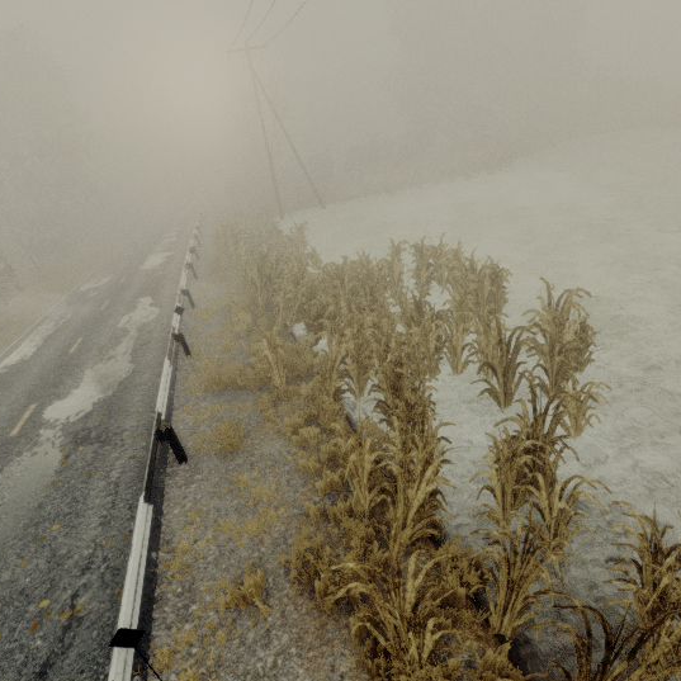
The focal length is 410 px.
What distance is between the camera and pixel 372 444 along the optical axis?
697 cm

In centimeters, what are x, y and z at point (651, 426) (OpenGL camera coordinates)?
(510, -143, -688)

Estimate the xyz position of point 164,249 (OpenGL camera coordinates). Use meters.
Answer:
(-13.71, 7.04, -30.95)

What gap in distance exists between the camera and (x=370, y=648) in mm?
4220

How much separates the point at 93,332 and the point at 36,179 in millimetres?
30862

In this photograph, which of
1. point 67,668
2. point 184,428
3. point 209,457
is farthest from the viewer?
point 184,428

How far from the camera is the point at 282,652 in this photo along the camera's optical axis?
4484 mm

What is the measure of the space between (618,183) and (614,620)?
929 inches

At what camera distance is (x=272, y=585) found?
521 cm

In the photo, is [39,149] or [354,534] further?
[39,149]

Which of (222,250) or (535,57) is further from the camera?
(535,57)

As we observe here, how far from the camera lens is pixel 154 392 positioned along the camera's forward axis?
406 inches

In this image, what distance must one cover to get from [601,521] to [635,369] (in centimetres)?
410

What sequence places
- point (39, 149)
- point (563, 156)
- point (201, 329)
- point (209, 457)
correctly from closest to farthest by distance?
point (209, 457) → point (201, 329) → point (563, 156) → point (39, 149)

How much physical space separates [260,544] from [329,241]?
2118 centimetres

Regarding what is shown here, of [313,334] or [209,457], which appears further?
[313,334]

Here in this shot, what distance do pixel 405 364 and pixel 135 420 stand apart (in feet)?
20.9

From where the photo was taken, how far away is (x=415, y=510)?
5.10 meters

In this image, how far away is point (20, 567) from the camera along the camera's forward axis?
5918 mm

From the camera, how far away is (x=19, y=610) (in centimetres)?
530

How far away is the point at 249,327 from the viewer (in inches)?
506
